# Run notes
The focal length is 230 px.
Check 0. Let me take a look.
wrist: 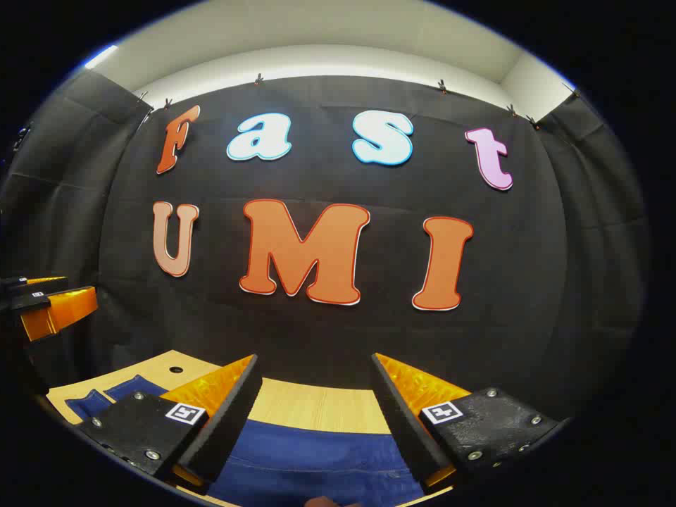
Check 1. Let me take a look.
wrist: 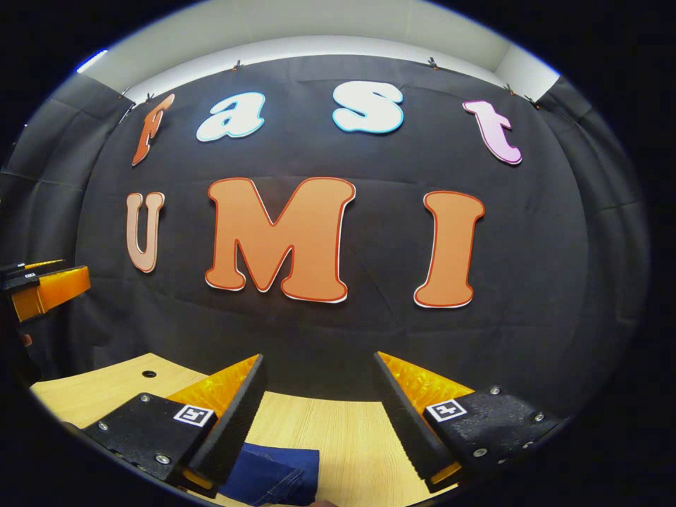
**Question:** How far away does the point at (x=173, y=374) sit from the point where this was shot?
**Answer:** 0.523 metres

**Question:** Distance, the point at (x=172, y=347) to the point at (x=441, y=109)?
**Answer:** 1.223 metres

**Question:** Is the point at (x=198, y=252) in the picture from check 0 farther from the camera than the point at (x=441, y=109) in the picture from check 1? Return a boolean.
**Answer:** True

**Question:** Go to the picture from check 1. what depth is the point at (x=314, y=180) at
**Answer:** 0.492 metres

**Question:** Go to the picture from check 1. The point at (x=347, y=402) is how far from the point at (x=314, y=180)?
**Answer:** 0.726 metres

